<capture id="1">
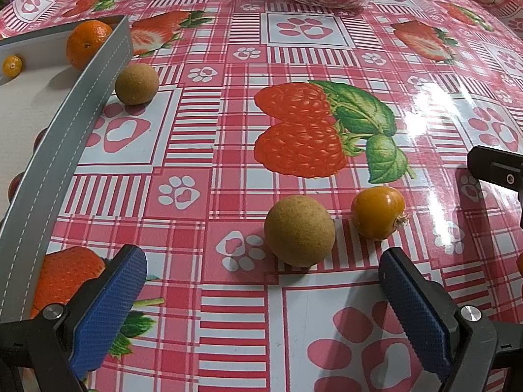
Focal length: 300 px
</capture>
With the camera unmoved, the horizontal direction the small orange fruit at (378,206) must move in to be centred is left.
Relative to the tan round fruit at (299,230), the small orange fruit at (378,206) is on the right in the image.
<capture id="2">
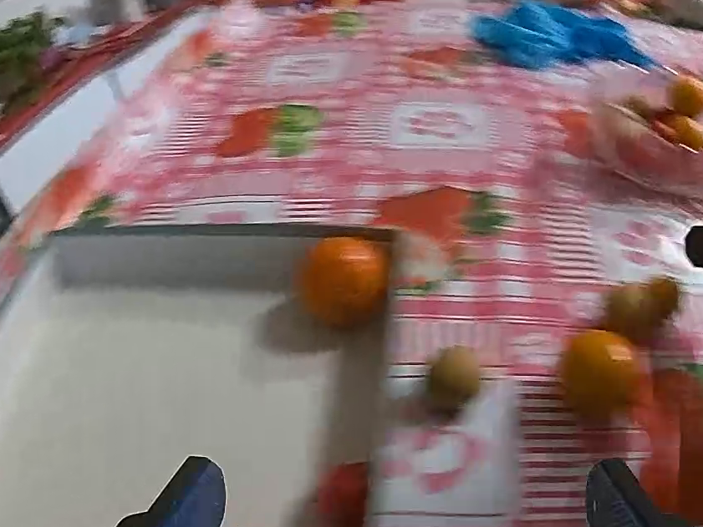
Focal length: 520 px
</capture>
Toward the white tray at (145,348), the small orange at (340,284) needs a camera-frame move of 102 mm to the left, 29 mm down and 18 mm forward.
